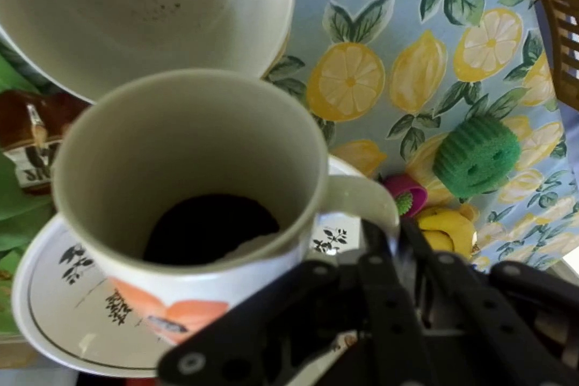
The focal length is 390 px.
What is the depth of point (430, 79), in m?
0.380
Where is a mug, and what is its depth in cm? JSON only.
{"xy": [135, 164], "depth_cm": 16.3}
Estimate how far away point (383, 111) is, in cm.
38.3
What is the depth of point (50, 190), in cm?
29.1
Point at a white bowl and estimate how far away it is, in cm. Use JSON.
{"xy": [96, 43], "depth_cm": 22.9}
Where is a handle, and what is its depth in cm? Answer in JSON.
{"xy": [357, 197], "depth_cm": 15.8}
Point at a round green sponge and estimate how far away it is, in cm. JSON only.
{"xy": [479, 151], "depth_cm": 41.8}
